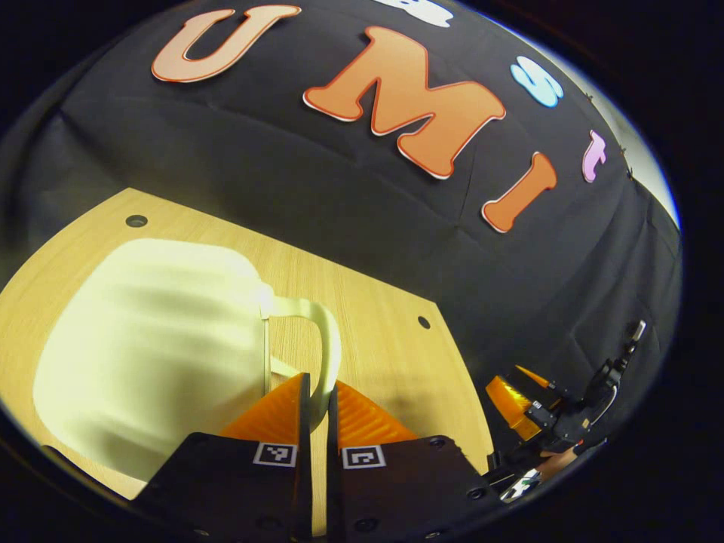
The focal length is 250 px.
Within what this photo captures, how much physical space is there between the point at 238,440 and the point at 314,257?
2.153ft

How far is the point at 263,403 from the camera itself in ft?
0.309

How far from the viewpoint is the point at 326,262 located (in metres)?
0.727

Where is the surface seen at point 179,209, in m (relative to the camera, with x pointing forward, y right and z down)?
(0.527, -0.512, -0.211)

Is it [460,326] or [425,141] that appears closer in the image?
[425,141]

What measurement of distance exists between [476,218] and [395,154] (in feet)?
1.003

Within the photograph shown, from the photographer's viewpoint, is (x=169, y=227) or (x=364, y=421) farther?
(x=169, y=227)

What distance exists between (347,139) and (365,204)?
0.608ft

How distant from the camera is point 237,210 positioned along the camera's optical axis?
0.534 m

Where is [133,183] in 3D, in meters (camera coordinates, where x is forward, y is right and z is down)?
(0.397, -0.611, -0.291)

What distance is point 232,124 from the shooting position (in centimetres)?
35.8

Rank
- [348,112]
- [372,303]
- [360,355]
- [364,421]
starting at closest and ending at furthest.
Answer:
[364,421] → [348,112] → [360,355] → [372,303]

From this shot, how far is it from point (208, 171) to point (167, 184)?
0.143m

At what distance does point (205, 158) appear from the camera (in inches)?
15.95

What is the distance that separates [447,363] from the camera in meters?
0.657

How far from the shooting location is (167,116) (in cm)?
29.0

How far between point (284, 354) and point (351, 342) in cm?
17.3

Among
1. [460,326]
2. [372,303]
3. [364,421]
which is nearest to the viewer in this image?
[364,421]

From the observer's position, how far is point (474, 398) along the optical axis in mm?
592

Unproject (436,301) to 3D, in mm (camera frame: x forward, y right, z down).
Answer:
(928, 300, 132)

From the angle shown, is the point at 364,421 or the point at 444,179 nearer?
the point at 364,421

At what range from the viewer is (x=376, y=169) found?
0.493 metres

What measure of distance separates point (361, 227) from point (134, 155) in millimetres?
664
